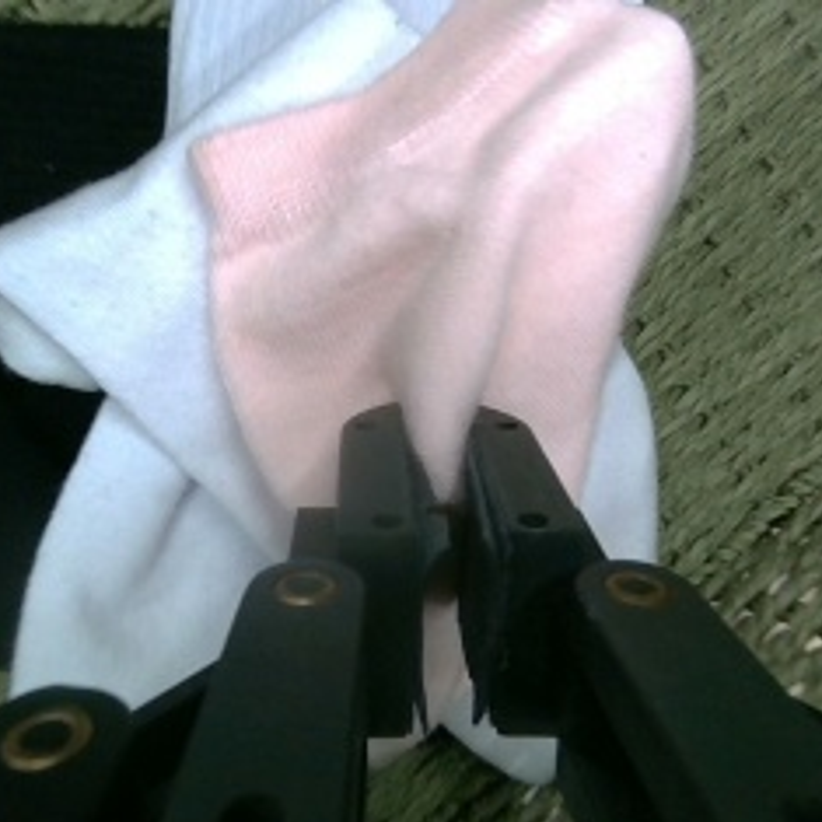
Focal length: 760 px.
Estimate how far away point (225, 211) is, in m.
0.11
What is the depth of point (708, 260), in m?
0.18
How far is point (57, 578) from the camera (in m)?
0.12
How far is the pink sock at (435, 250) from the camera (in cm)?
10.6
